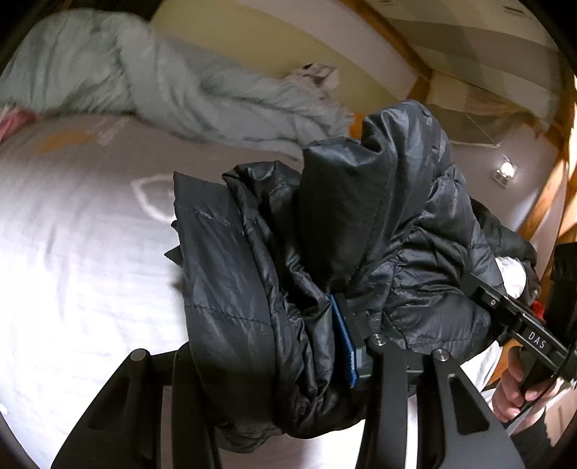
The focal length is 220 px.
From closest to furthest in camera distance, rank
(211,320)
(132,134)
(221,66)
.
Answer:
(211,320) < (132,134) < (221,66)

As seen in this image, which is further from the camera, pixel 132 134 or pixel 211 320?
pixel 132 134

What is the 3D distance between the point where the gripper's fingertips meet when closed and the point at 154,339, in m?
0.114

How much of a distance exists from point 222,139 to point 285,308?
0.538 meters

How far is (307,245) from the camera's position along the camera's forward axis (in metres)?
0.115

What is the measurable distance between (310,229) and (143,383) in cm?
10.1

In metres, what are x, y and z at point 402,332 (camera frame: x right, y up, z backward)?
(0.068, -0.054, -0.110)

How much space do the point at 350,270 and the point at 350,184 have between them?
0.043 m

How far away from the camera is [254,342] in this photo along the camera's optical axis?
8.2 centimetres

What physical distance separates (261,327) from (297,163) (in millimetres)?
692

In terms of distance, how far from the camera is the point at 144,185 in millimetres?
281

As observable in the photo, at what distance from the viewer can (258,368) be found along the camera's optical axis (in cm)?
7.7

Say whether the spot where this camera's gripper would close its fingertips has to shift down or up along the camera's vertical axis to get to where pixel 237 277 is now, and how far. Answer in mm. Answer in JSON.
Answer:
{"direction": "up", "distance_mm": 19}

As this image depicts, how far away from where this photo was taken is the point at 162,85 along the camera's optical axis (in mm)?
367

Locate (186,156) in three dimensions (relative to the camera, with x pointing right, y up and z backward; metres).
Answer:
(-0.213, 0.179, -0.412)

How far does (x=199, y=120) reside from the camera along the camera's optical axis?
45.6cm

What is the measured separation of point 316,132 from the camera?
2.287 ft

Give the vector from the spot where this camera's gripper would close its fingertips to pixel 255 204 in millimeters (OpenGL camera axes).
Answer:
(-18, 57, -1)

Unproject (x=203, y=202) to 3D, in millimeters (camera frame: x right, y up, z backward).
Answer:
(-46, 21, -117)

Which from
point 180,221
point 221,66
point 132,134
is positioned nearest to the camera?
point 180,221

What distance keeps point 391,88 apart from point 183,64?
1.202 meters

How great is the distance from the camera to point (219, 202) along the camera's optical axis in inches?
4.83

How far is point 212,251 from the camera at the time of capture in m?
0.098

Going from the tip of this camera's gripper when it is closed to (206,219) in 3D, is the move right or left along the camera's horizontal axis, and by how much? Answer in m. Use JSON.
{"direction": "left", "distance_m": 0.042}

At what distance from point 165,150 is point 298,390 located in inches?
18.88

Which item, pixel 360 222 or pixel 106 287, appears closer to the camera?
pixel 360 222

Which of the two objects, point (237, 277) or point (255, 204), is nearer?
point (237, 277)
